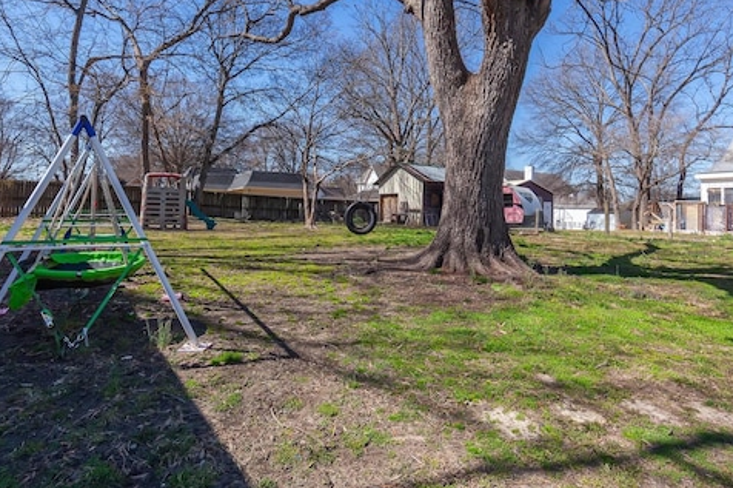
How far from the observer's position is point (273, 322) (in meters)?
3.98

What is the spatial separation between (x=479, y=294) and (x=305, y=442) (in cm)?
316

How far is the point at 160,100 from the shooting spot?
1883cm

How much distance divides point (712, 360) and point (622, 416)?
144 cm

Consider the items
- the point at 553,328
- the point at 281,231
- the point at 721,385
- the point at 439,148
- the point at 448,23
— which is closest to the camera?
the point at 721,385

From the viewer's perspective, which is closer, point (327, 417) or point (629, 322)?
point (327, 417)

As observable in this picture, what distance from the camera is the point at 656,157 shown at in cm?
2624

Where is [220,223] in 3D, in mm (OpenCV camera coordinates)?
(-5938, -836, 18914)

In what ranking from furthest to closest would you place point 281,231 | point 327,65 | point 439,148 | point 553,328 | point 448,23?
point 439,148
point 327,65
point 281,231
point 448,23
point 553,328

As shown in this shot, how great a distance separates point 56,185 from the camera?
1952 centimetres

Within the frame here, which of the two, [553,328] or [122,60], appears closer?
[553,328]

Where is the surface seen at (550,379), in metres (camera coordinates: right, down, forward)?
(1.11, 0.81, 2.99)

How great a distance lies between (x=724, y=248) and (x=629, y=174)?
2020 cm

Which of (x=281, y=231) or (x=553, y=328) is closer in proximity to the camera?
(x=553, y=328)

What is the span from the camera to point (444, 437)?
7.43ft

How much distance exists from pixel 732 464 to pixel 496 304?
2.55 metres

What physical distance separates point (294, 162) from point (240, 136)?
1961cm

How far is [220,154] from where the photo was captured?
2260 cm

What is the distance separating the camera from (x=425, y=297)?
4860 millimetres

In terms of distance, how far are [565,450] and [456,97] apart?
468cm

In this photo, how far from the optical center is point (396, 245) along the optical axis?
30.6ft

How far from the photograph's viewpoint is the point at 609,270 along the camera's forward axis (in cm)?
735

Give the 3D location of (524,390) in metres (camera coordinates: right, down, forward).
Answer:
(0.89, 0.83, 2.81)
